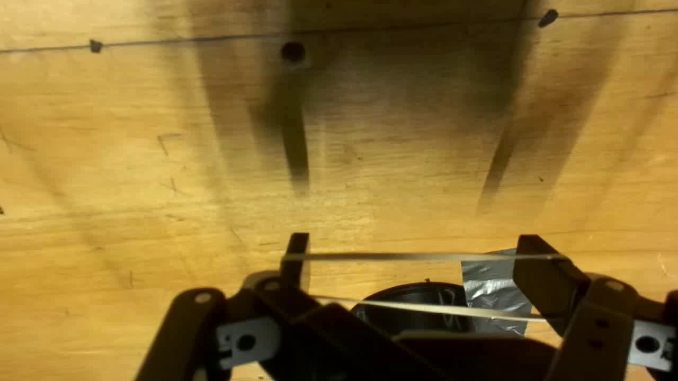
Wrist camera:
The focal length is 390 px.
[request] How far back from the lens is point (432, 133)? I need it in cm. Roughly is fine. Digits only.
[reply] 17
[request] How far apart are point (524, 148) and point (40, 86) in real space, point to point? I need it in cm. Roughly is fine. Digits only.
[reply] 21
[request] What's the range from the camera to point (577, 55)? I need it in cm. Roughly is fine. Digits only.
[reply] 15
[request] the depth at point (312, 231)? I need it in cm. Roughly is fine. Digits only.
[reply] 22
